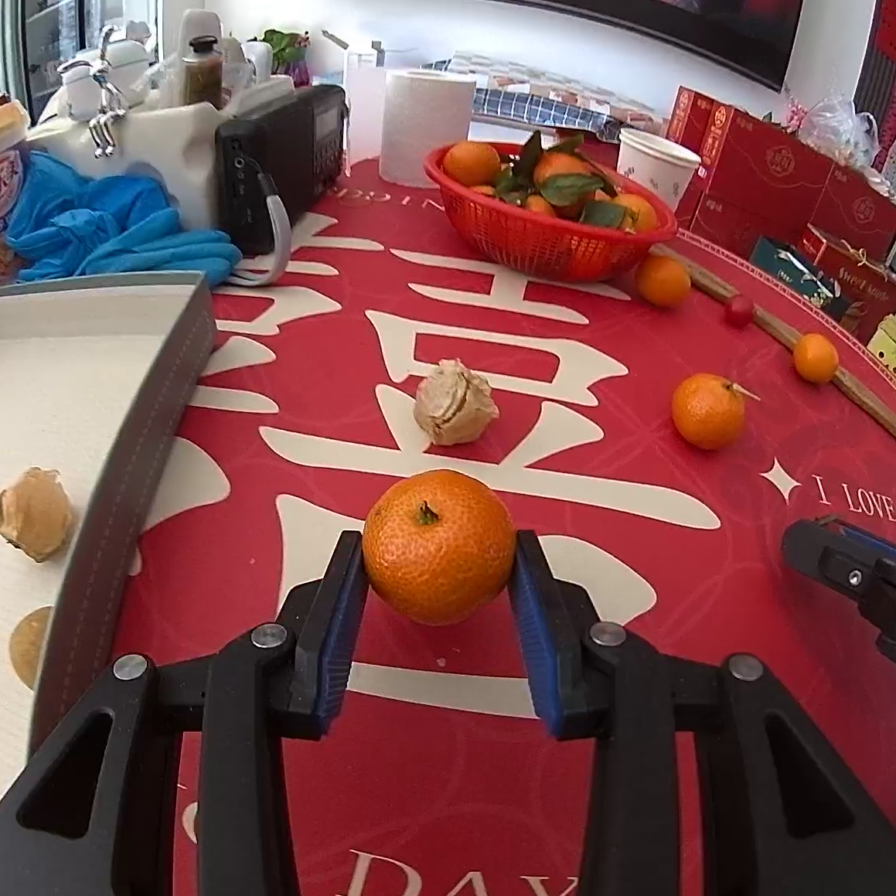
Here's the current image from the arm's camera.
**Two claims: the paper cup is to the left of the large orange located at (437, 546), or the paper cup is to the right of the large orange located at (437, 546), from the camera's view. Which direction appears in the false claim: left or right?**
left

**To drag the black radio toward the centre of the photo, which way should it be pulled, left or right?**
right

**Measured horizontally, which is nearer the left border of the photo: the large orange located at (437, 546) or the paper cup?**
the large orange

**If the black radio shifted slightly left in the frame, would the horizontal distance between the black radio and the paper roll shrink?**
no

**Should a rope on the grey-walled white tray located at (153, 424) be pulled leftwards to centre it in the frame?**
no

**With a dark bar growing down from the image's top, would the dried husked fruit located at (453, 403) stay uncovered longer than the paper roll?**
yes

